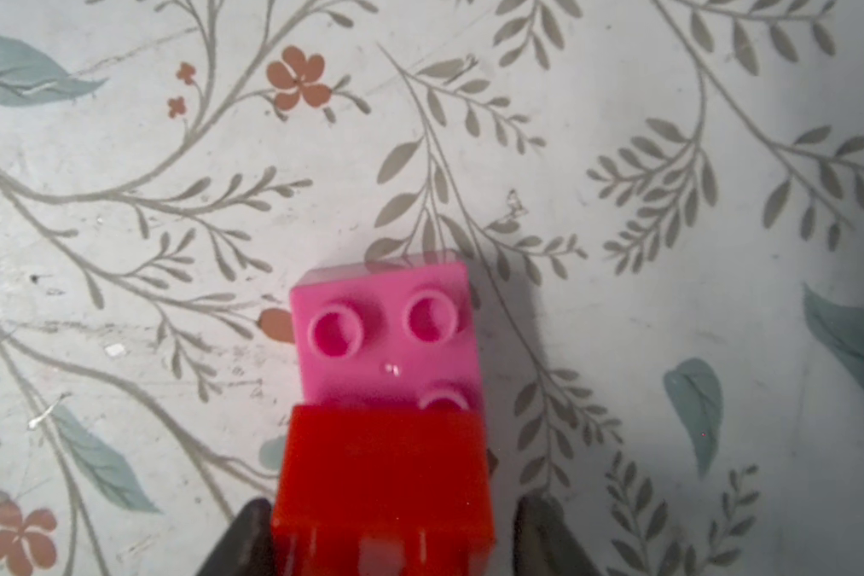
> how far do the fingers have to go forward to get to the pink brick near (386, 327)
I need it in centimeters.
roughly 1.9 centimeters
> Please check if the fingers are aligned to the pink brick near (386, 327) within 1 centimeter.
no
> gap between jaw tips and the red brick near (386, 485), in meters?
roughly 0.015 meters
